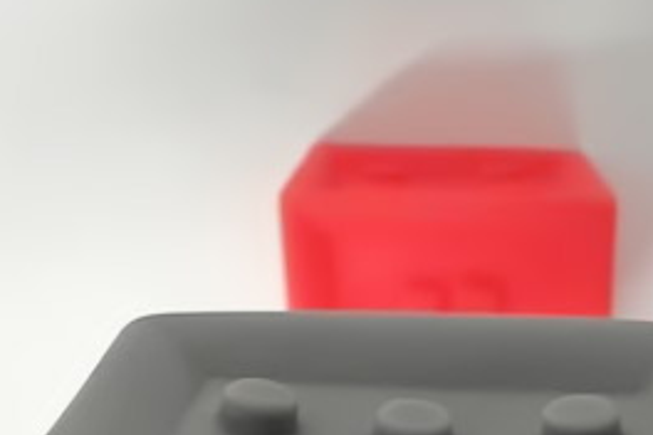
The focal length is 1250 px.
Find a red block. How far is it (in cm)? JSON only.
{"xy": [392, 228], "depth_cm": 20.3}
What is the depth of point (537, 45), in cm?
24.4
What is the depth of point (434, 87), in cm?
24.7
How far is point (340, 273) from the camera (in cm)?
20.5
